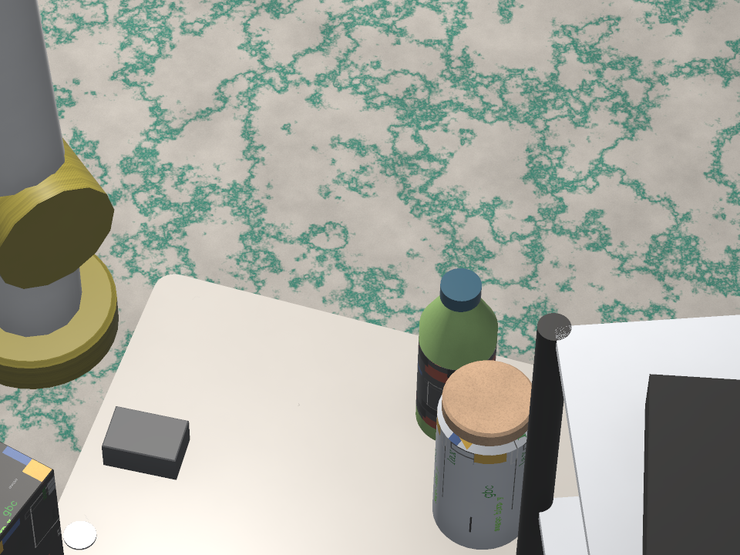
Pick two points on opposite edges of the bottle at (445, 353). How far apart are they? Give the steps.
Real size ≈ 5.7 cm
Opposite edges: (418, 352), (494, 356)
Apparent size = √((494 − 418)² + (356 − 352)²) = 76 px
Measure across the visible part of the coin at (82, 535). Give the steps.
Real size ≈ 2.4 cm
Opposite edges: (63, 535), (95, 535)
Apparent size = 95 − 63 = 32 px
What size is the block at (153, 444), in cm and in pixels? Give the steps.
Real size ≈ 6.0 cm
Opposite edges: (105, 434), (185, 451)
Apparent size = √((185 − 105)² + (451 − 434)²) = 82 px
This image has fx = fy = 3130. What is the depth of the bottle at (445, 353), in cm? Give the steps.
Depth = focal length × real size / apparent size = 3130 × 5.7 / 76 = 234.8 cm
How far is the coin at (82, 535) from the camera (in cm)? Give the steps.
Depth = focal length × real size / apparent size = 3130 × 2.4 / 32 = 234.8 cm
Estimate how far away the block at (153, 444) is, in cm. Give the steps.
Depth = focal length × real size / apparent size = 3130 × 6.0 / 82 = 229.0 cm
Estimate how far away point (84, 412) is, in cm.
237.8
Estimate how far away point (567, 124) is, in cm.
255.9
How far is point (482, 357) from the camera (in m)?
2.282
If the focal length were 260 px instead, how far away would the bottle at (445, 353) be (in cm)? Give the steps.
Depth = focal length × real size / apparent size = 260 × 5.7 / 76 = 19.5 cm
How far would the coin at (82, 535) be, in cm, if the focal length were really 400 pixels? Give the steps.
Depth = focal length × real size / apparent size = 400 × 2.4 / 32 = 30.0 cm
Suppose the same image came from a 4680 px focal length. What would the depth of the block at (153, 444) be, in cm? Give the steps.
Depth = focal length × real size / apparent size = 4680 × 6.0 / 82 = 342.4 cm
